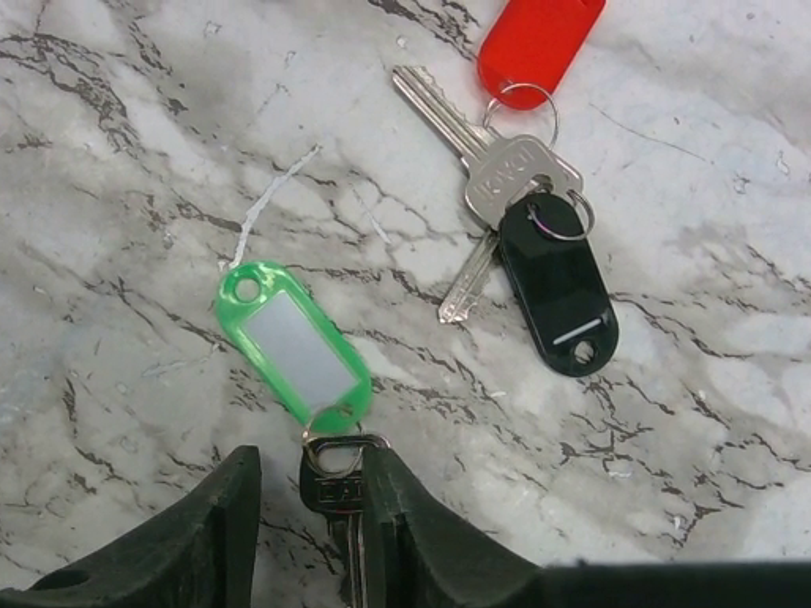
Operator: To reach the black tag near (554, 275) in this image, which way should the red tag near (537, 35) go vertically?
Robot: down
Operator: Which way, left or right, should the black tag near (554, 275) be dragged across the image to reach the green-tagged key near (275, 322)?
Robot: left
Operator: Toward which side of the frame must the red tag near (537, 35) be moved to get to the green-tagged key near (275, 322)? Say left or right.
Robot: left
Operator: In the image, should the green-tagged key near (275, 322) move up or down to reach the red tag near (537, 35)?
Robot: up
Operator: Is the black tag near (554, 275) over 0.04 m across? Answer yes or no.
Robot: No.
